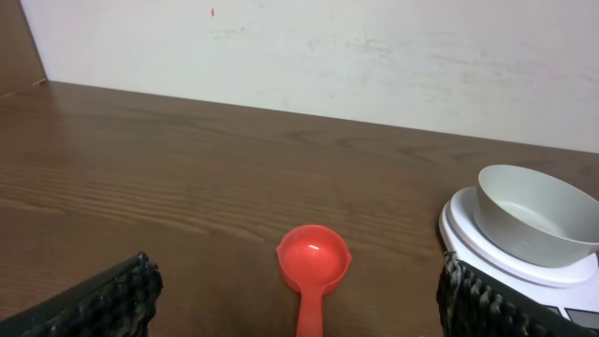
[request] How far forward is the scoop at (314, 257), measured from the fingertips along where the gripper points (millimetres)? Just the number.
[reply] 155
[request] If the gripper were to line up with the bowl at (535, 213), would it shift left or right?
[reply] right
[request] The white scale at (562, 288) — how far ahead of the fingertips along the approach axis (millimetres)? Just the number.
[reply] 132
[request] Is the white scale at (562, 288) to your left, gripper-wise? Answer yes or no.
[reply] No.
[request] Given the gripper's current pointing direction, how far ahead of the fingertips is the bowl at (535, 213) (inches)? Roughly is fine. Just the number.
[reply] 8
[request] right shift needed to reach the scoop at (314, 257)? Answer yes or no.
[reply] Yes.
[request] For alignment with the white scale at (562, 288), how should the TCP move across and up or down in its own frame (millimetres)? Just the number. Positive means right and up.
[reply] [242, -150]
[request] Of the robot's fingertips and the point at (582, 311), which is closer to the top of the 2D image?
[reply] The robot's fingertips.
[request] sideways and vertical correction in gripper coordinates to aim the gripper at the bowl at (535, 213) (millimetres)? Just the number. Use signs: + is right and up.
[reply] [262, -121]
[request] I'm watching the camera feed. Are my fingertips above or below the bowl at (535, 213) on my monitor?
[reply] Below.
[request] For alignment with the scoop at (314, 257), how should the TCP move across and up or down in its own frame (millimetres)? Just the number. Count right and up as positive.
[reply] [13, -134]
